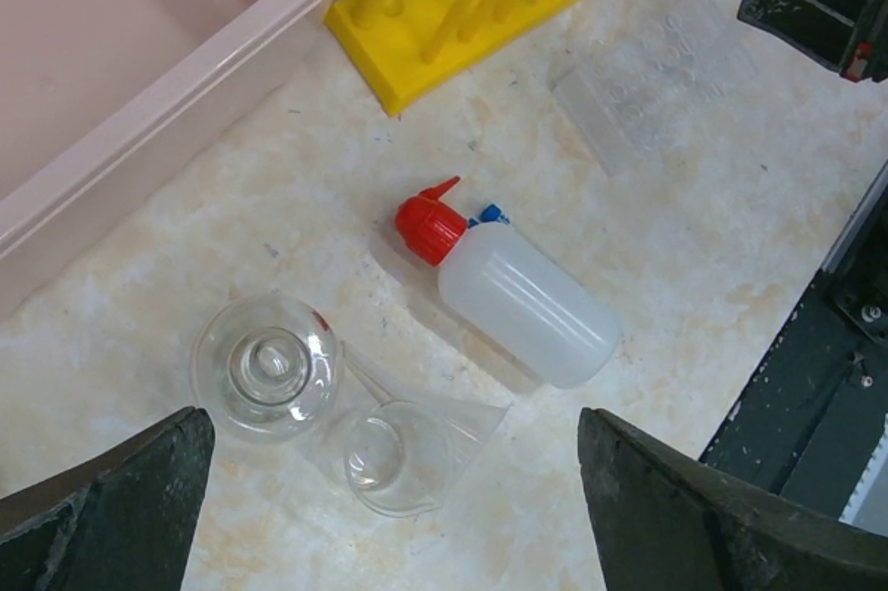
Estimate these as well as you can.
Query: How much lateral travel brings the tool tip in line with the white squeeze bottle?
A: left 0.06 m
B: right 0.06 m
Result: B: right 0.06 m
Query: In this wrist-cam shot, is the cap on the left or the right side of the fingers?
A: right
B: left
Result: A: right
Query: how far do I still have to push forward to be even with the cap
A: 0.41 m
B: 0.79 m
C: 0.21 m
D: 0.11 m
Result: C: 0.21 m
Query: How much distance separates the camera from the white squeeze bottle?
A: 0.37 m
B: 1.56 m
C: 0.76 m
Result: A: 0.37 m
